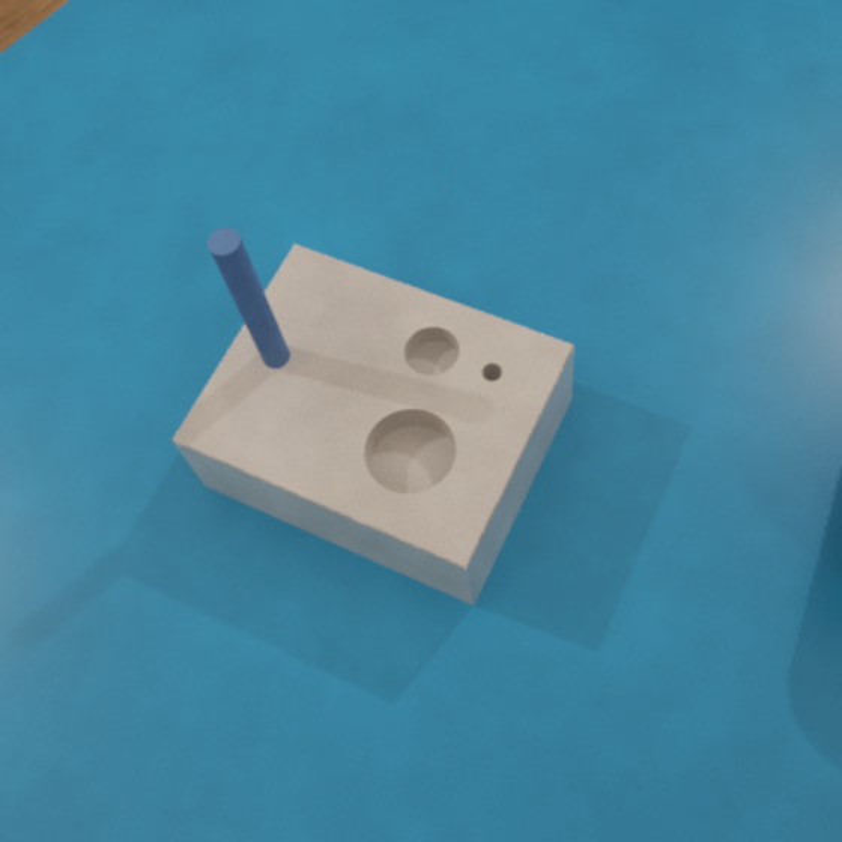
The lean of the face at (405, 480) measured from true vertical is 90 deg.
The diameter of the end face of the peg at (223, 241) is 1.0 centimetres.
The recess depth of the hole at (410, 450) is 1.3 centimetres.
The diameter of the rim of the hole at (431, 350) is 1.9 centimetres.
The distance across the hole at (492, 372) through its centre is 0.7 centimetres.
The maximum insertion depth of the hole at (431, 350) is 0.9 centimetres.
